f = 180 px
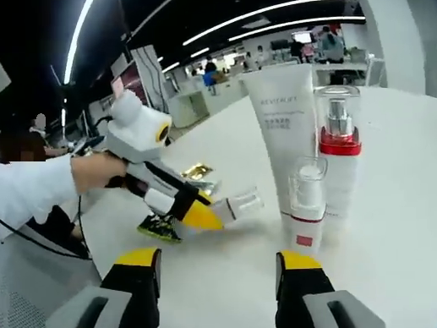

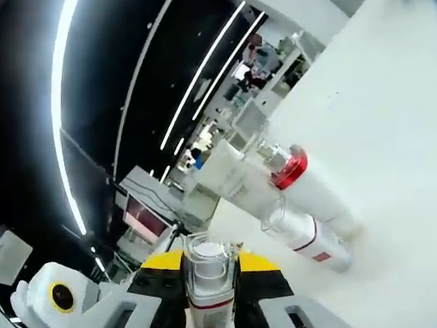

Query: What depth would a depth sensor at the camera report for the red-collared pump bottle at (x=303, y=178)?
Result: 0.141 meters
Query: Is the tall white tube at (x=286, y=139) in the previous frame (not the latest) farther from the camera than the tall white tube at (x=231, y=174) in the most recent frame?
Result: no
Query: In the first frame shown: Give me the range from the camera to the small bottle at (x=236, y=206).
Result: 0.217 meters
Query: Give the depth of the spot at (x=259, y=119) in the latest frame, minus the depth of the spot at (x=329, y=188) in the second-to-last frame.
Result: 1.847 meters
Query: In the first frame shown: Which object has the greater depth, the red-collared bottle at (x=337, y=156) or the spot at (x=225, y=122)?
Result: the spot at (x=225, y=122)
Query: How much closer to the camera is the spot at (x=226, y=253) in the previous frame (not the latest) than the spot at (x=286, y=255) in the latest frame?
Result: 0.035 meters
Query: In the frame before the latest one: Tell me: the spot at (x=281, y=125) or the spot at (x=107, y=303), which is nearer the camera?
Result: the spot at (x=107, y=303)
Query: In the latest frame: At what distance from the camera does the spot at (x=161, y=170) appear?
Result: 5.675 meters
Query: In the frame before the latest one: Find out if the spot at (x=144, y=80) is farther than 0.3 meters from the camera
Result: yes
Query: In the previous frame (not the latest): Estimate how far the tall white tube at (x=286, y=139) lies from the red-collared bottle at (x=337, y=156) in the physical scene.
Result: 0.049 meters
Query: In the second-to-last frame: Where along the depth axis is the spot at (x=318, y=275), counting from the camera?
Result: 0.067 meters
